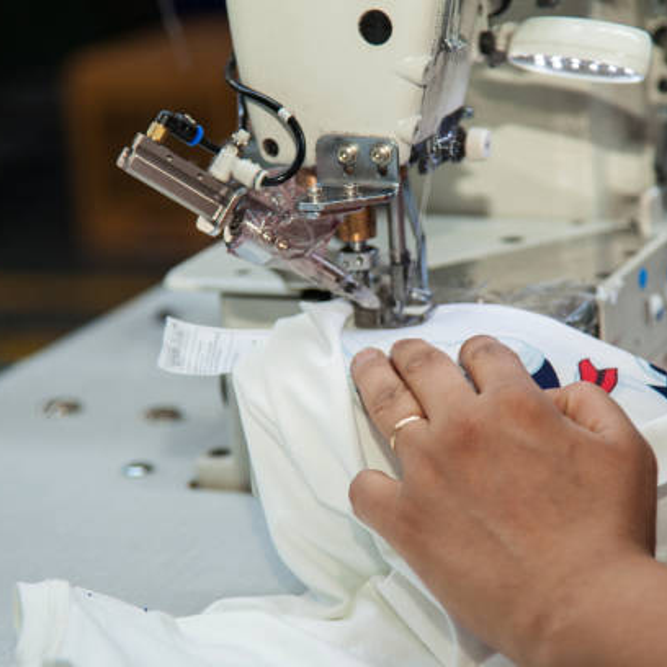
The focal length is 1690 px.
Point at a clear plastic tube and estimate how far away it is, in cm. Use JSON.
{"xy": [293, 242], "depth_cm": 67.4}
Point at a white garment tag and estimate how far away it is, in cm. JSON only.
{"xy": [205, 347], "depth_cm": 69.8}
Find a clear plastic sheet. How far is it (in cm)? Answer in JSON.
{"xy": [537, 299], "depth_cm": 73.6}
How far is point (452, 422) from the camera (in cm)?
57.5
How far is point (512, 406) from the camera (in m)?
0.570
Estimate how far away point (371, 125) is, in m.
0.679
